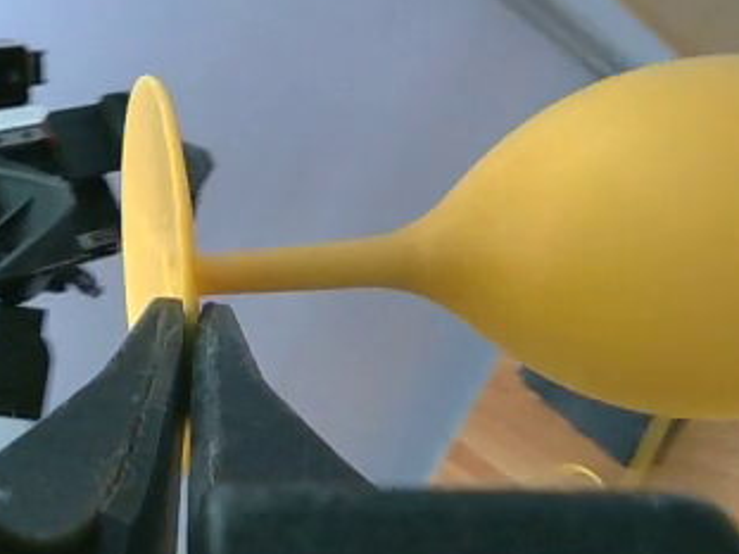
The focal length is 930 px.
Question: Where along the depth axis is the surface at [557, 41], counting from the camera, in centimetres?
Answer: Approximately 107.5 cm.

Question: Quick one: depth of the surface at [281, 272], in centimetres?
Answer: Approximately 17.0 cm.

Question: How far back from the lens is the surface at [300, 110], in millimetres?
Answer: Approximately 957 mm.

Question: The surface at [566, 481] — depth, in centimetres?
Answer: Approximately 88.7 cm.

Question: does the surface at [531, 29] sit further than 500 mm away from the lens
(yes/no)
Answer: Yes.

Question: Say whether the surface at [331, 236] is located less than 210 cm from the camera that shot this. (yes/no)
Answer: Yes.

